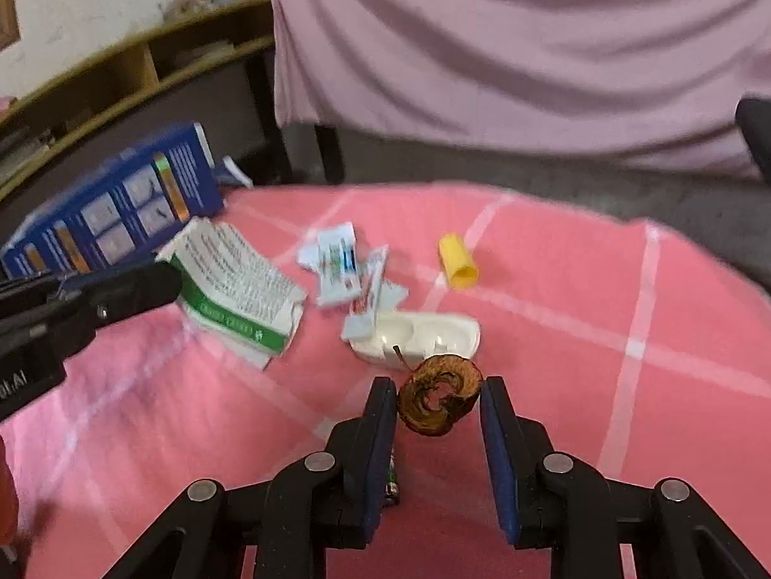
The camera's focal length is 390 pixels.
Q1. Which of the two, the browned apple core or the flattened green-and-white carton located at (239, 295), is physically smaller?
A) the browned apple core
B) the flattened green-and-white carton
A1. A

Q2. What displacement of the white open case located at (418, 337), in camera-frame left/right, up/down and forward/back, would make it coincide with the browned apple core located at (440, 394)?
A2. 0.9 cm to the right / 1.1 cm down / 5.0 cm back.

Q3. Vertically in the frame, which direction is the browned apple core from the flattened green-and-white carton located at (239, 295): down or up?
A) up
B) down
A3. B

